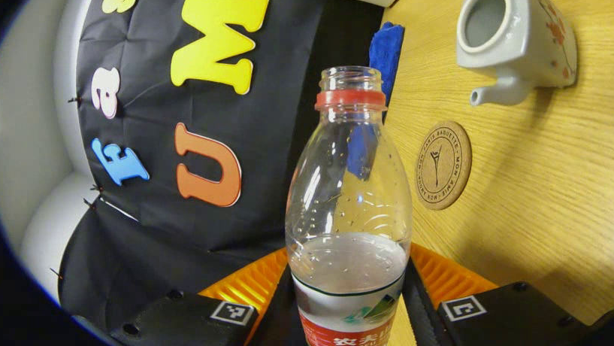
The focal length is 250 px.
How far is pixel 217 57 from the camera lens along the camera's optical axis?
576 mm

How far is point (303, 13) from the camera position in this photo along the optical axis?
50.6 centimetres

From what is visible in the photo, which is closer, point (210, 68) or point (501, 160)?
point (501, 160)

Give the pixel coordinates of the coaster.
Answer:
[443,164]

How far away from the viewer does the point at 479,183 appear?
157 mm

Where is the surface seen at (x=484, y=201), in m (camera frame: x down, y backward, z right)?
(0.029, -0.147, 0.133)

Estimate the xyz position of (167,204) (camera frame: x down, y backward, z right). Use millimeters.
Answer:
(153, -832, -553)

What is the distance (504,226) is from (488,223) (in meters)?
0.017

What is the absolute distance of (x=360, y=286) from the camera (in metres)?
0.094

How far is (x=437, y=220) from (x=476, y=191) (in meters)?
0.062

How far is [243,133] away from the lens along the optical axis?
0.669 m

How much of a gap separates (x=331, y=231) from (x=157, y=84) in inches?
32.23

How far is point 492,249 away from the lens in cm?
12.5

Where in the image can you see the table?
(570, 186)

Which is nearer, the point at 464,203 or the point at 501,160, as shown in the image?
the point at 501,160

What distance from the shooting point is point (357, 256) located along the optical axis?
0.307 feet

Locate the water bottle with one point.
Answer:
(350, 224)

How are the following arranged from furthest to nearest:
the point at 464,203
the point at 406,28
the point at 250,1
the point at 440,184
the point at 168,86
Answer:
1. the point at 168,86
2. the point at 250,1
3. the point at 406,28
4. the point at 440,184
5. the point at 464,203

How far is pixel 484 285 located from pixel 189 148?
0.818 m

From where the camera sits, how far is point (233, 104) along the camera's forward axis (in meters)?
0.638
